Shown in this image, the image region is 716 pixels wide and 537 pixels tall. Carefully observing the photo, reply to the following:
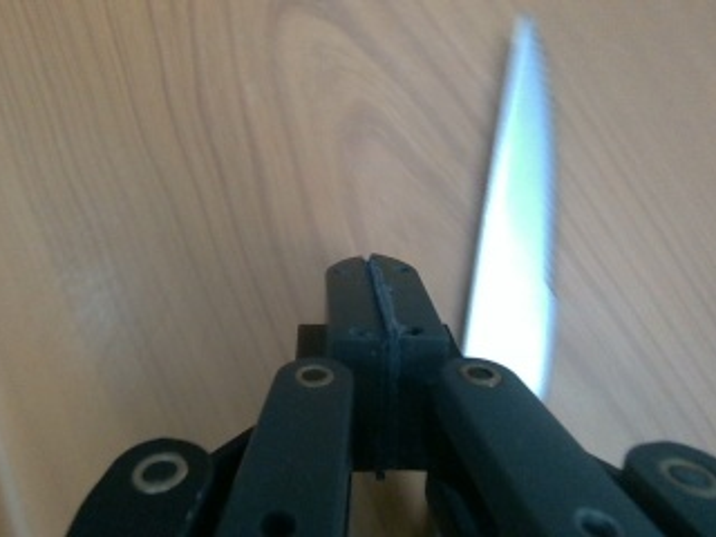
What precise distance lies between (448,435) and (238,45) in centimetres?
13.0

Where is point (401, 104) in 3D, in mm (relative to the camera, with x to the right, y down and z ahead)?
(12, -46, 138)

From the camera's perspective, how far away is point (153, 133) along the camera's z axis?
0.475ft

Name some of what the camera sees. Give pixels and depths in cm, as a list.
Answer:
- slim steel knife (517,213): 13.1 cm

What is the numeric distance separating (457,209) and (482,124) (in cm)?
2.5

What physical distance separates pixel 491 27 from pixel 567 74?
2.5cm

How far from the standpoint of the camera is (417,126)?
0.137m

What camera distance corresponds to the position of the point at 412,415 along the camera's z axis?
0.077 meters

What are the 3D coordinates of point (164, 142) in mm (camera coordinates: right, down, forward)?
(-59, -39, 144)

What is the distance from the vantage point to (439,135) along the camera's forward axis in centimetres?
13.6

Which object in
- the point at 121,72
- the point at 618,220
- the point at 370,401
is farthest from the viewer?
the point at 121,72

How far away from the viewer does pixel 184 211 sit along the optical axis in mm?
140

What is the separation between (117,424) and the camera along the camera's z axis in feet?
0.439

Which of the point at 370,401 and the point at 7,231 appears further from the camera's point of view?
the point at 7,231

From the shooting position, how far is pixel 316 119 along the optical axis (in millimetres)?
140

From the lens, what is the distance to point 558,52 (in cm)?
13.6

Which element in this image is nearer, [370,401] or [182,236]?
[370,401]
